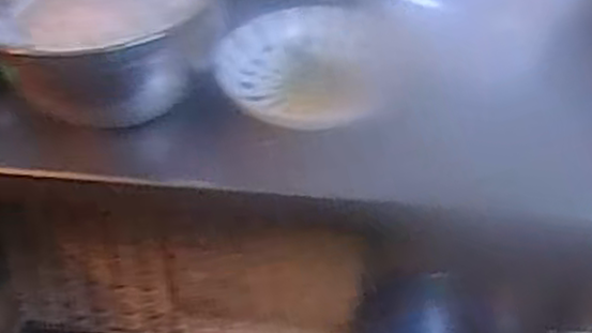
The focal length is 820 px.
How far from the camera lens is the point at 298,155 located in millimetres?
951

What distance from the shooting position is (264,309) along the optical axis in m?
1.28

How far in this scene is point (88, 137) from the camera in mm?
998

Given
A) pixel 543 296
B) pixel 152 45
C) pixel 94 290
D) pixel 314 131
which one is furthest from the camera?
pixel 94 290

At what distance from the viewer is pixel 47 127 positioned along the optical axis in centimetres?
102.2

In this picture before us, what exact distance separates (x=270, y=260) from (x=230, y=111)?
1.178 feet

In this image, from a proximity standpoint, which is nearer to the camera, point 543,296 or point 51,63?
point 51,63

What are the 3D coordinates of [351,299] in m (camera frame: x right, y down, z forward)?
(0.085, 0.201, 1.247)

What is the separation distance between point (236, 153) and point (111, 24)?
0.693 feet

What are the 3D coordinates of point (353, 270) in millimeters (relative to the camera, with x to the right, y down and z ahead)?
(86, 154, 1213)

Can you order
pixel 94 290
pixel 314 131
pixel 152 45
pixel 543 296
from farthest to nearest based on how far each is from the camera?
pixel 94 290 → pixel 543 296 → pixel 314 131 → pixel 152 45

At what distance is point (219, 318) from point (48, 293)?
28.2 centimetres

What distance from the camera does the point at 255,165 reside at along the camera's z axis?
0.97m

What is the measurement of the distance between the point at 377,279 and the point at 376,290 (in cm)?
2.5

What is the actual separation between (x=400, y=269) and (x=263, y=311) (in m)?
0.23

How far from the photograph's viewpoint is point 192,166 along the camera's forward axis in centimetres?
99.7

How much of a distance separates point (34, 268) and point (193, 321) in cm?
25.7

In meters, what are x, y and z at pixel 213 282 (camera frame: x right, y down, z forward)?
(-0.124, 0.176, 1.268)

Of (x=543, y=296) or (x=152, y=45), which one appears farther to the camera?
(x=543, y=296)

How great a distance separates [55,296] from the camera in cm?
136.6

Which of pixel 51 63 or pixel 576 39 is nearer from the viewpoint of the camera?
pixel 51 63

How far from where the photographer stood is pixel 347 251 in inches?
46.90

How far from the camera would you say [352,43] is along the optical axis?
101.7 centimetres
